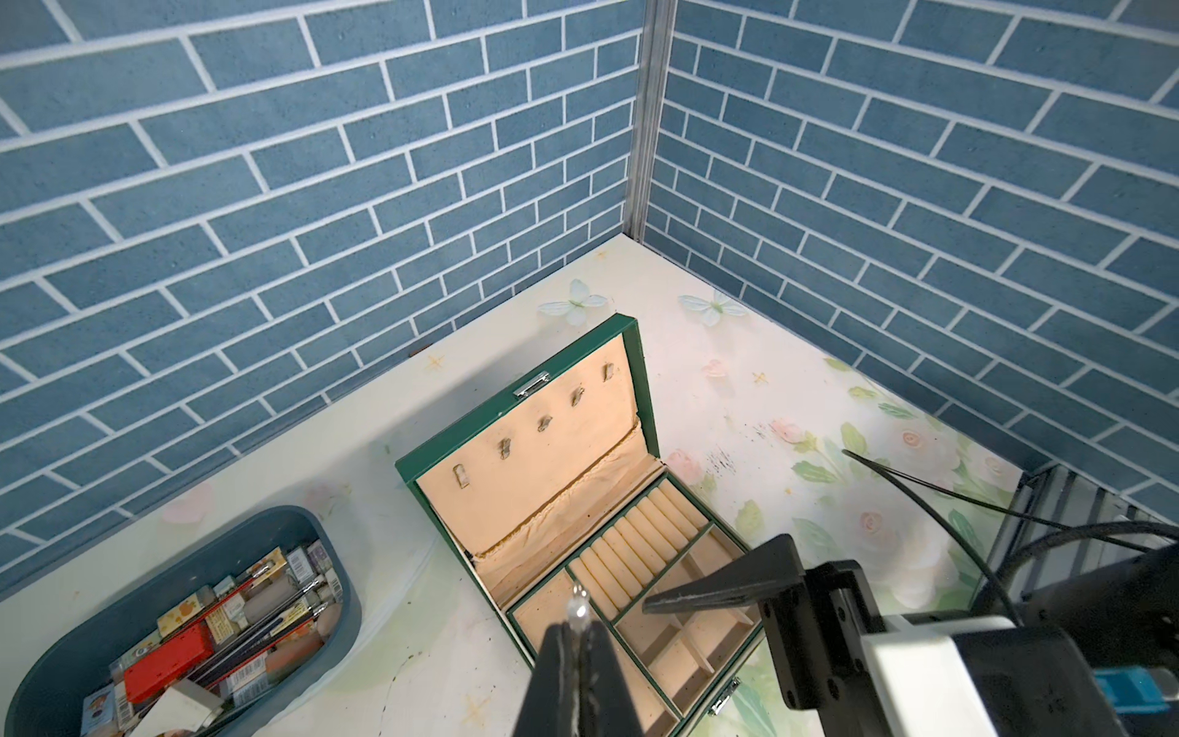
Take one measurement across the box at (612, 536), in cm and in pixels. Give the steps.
Physical span ~ 30.0 cm
Edge pixels: (510, 386), (719, 694)
Apparent span = sqrt((719 - 510)**2 + (694 - 386)**2) = 372 px
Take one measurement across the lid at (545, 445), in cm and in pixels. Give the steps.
Physical span ~ 22.5 cm
Edge pixels: (439, 517), (646, 378)
Apparent span = sqrt((646 - 439)**2 + (517 - 378)**2) = 249 px
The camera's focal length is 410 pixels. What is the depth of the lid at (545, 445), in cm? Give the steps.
Distance from the camera = focal length * physical span / apparent span = 410 * 22.5 / 249 = 37.0 cm
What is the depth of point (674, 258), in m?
0.834
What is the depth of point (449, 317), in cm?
67.0
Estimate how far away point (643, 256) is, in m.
0.788
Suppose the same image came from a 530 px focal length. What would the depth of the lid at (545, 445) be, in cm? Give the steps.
Distance from the camera = focal length * physical span / apparent span = 530 * 22.5 / 249 = 47.9 cm
